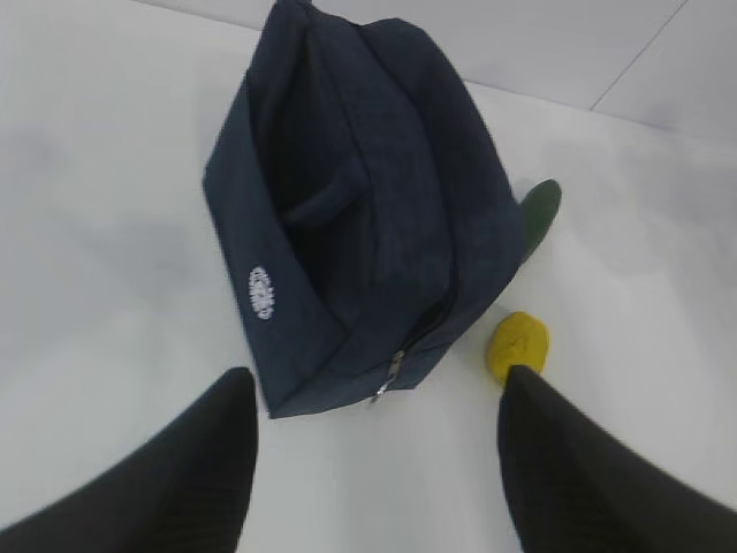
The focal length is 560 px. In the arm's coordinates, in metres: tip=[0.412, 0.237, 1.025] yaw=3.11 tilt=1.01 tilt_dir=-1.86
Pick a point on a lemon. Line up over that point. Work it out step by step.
Lemon: at (518, 341)
Going straight down, the gripper lands: below the image
Error right in the image ≈ 0.227 m
Error up in the image ≈ 0.162 m
Image right, in the arm's axes = (cos(yaw), sin(yaw)) = (cos(3.11), sin(3.11)) = (-1.000, 0.032)
Image up, in the arm's axes = (-sin(yaw), cos(yaw)) = (-0.032, -1.000)
Move = error right × image right + error up × image up = 0.227 × (-1.000, 0.032) + 0.162 × (-0.032, -1.000) = (-0.232, -0.155) m
New position = tip + move = (0.412, 0.237) + (-0.232, -0.155) = (0.180, 0.082) m
Length of the move = √((-0.232)² + (-0.155)²) = 0.279 m
Lined up to begin with (within 0.02 m)? 0.279 ≥ 0.02, so no
